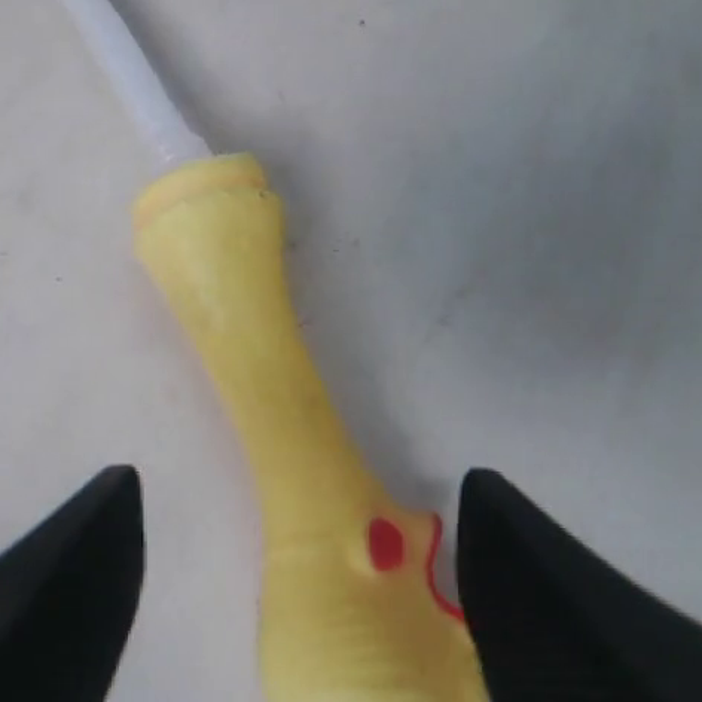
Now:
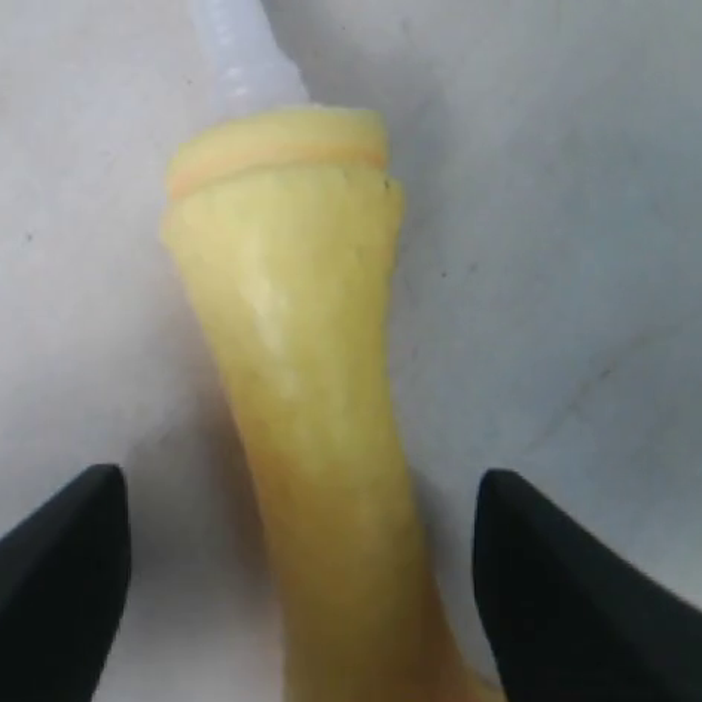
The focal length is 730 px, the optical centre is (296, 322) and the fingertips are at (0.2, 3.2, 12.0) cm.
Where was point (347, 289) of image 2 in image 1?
[246, 259]
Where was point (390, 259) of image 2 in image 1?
[278, 241]
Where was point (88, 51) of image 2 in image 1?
[74, 159]
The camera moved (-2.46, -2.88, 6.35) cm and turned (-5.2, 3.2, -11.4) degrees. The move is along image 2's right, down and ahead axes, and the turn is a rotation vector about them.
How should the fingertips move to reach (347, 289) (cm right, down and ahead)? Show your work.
Same point in image 1: (246, 259)
Lens distortion: small
Without the rotation = (246, 259) rotated by (5.2, -3.2, 11.4) degrees = (225, 179)
Parallax in x = 225 - 347 = -122 px
Pixels from centre = 225 - 296 = -71 px
Depth = (focal length * move right - pixels from centre * move ahead) / parallax = (730 * (-2.46) - (-71) * 6.35) / (-122) = (-1795.8 - (-450.85)) / (-122) = -1344.95 / (-122) = 11.0 cm
Right of the camera = (x - centre x) * depth / focal length = (347 - 296) * 11.0 / 730 = 0.8 cm
Down from the camera = (y - centre y) * depth / focal length = (289 - 322) * 11.0 / 730 = -0.5 cm
From the fingertips = (right, down, depth) - fingertips = (0.8, -0.5, 11.0) - (0.2, 3.2, 12.0) = (0.6, -3.7, -1.0) cm
Would closing now pinch that exact spot? no
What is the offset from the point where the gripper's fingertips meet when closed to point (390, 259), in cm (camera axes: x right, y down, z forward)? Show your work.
Same point in image 1: (278, 241)
Lens distortion: small
Without the rotation = (278, 241) rotated by (5.2, -3.2, 11.4) degrees = (260, 167)
Parallax in x = 260 - 390 = -130 px
Pixels from centre = 260 - 296 = -36 px
Depth = (focal length * move right - pixels from centre * move ahead) / parallax = (730 * (-2.46) - (-36) * 6.35) / (-130) = (-1795.8 - (-228.6)) / (-130) = -1567.2 / (-130) = 12.1 cm
Right of the camera = (x - centre x) * depth / focal length = (390 - 296) * 12.1 / 730 = 1.6 cm
Down from the camera = (y - centre y) * depth / focal length = (259 - 322) * 12.1 / 730 = -1.0 cm
From the fingertips = (right, down, depth) - fingertips = (1.6, -1.0, 12.1) - (0.2, 3.2, 12.0) = (1.4, -4.2, 0.1) cm
Would closing now pinch that exact spot? no
